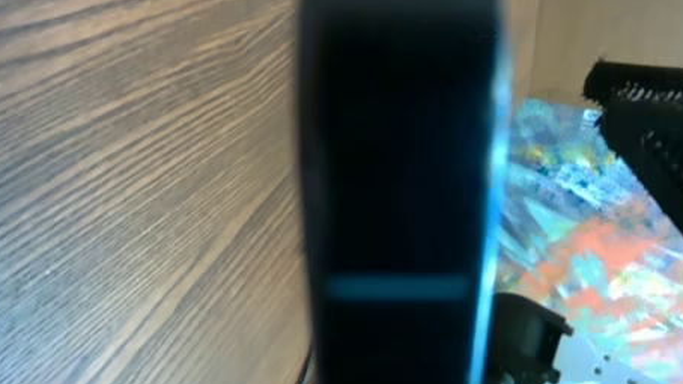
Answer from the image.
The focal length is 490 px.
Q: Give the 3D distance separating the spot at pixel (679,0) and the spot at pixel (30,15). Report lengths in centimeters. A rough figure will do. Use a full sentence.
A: Going straight from the spot at pixel (679,0) to the spot at pixel (30,15) covers 80cm.
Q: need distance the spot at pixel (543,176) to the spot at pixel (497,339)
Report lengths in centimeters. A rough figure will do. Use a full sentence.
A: Measured point to point, the spot at pixel (543,176) and the spot at pixel (497,339) are 65cm apart.
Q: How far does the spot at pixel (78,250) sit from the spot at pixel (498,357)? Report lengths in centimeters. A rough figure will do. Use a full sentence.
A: The actual distance between the spot at pixel (498,357) and the spot at pixel (78,250) is close to 32cm.
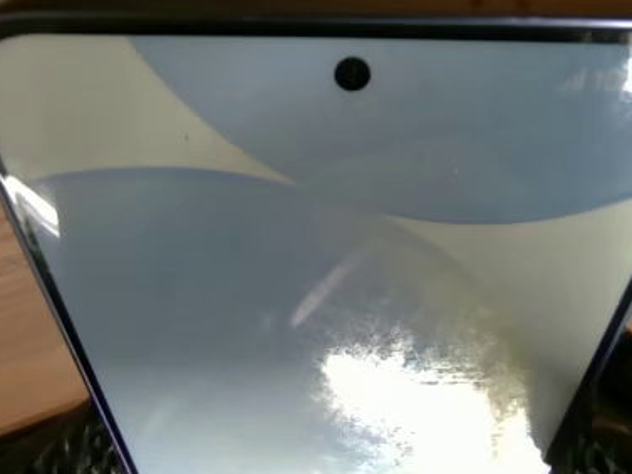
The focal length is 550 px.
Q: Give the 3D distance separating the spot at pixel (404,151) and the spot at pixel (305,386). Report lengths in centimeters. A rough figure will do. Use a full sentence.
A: Going straight from the spot at pixel (404,151) to the spot at pixel (305,386) covers 4cm.
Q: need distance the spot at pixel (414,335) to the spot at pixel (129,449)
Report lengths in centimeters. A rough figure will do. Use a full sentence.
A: Measured point to point, the spot at pixel (414,335) and the spot at pixel (129,449) are 5cm apart.
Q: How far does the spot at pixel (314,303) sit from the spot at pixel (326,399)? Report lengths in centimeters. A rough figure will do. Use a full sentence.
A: The actual distance between the spot at pixel (326,399) and the spot at pixel (314,303) is close to 2cm.
